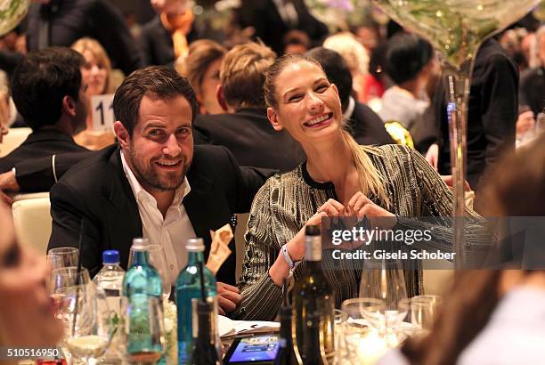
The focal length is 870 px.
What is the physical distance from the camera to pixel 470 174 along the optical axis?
4.47m

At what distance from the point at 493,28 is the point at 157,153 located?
4.49 feet

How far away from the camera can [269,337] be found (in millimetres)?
2084

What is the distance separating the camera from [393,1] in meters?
1.65

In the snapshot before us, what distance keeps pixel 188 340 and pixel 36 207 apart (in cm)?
152

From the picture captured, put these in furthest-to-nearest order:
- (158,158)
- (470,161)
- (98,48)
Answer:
(98,48) → (470,161) → (158,158)

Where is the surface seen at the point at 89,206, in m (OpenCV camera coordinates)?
(-0.58, 0.07, 2.77)

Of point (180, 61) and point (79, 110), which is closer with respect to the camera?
point (79, 110)

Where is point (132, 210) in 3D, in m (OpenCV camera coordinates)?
(-0.45, 0.09, 2.78)

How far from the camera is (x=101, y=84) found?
5477 mm

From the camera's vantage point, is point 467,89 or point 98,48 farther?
point 98,48

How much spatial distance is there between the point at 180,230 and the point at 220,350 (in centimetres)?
116

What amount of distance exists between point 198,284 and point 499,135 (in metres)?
2.75

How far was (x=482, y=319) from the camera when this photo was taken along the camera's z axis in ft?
3.23

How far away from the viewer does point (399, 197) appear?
2.83 metres

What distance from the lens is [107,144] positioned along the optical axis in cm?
440

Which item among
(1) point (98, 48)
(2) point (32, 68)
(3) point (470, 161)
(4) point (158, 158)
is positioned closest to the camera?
(4) point (158, 158)

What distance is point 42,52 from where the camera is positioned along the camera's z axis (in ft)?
12.6

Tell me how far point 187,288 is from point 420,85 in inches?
182

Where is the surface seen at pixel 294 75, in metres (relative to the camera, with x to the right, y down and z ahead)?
(0.07, -0.36, 2.89)

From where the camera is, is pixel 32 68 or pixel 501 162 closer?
pixel 501 162

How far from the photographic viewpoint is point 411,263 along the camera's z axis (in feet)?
7.70

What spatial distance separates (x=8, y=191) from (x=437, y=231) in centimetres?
180
